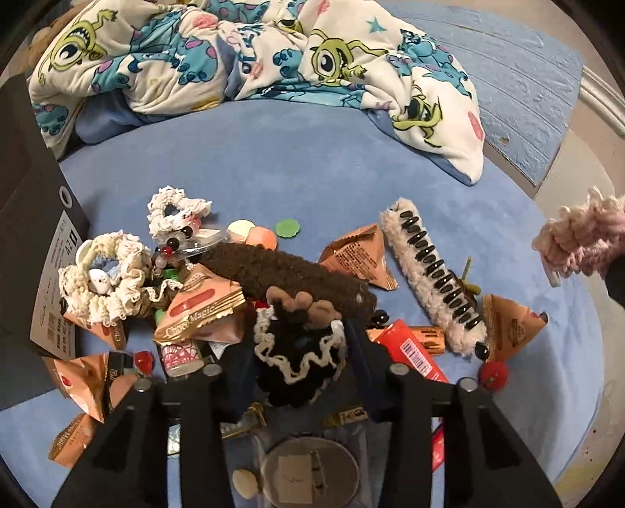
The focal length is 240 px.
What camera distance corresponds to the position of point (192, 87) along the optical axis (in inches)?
14.98

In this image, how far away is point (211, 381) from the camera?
0.069m

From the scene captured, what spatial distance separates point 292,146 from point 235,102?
0.297 metres

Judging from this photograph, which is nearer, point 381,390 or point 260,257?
point 381,390

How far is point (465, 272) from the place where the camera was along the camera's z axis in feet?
0.510

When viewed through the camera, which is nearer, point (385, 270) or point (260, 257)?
point (260, 257)

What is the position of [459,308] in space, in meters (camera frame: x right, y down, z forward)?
(0.102, 0.032, 0.135)

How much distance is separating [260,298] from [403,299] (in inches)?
4.12

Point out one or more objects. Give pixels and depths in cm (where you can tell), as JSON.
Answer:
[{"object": "bunched cartoon blanket", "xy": [254, 50]}, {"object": "brown fuzzy clip", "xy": [281, 274], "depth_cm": 13.0}, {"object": "black box", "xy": [23, 234]}, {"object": "blue bed cover", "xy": [312, 163], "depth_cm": 27.1}, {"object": "red tube", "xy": [414, 351], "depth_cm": 12.2}, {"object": "black scrunchie", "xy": [300, 367], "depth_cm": 10.0}]

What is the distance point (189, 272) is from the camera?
0.143 metres

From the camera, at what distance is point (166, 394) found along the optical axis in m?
0.064

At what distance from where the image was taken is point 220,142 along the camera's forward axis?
1.033 ft

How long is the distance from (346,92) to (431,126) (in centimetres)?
26.0

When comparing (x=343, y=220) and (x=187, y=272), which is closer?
(x=187, y=272)

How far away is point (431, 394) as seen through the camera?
0.216ft

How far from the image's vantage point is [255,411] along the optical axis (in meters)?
0.112

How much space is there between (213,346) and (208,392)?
0.081 meters

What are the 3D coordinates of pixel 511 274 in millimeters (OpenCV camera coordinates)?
(208, 14, 176)
